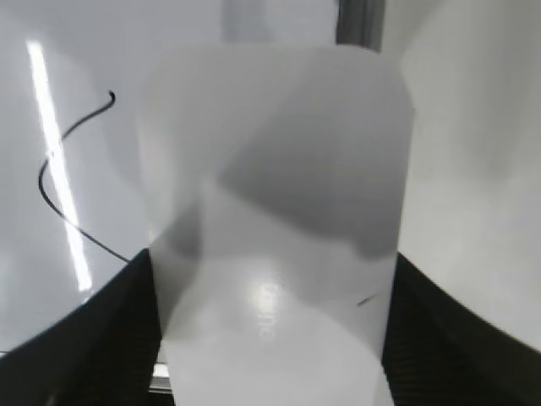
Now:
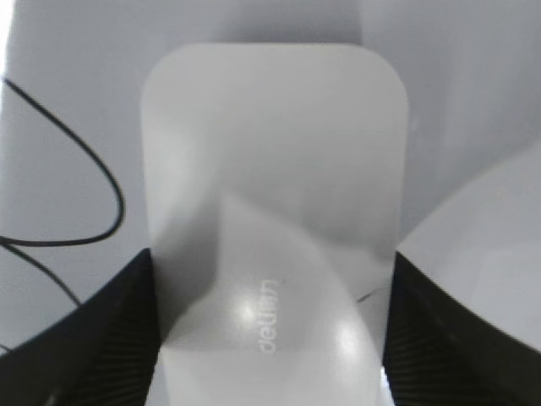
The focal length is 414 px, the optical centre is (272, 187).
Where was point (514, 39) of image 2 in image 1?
out of view
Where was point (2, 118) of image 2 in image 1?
out of view
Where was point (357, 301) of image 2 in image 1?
moved
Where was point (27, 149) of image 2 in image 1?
out of view
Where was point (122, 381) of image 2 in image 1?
on the gripper
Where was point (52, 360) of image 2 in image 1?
on the gripper
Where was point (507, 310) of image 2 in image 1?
out of view
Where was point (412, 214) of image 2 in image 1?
out of view
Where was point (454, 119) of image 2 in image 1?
out of view
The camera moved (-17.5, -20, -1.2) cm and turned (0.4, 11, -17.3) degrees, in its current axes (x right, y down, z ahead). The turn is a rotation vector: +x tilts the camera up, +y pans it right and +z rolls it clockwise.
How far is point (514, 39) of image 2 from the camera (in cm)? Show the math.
Same point in image 1: out of view, so can't triangulate
Depth ≈ 10.8 cm
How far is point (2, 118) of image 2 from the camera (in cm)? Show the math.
Same point in image 1: out of view, so can't triangulate
Depth ≈ 12.0 cm
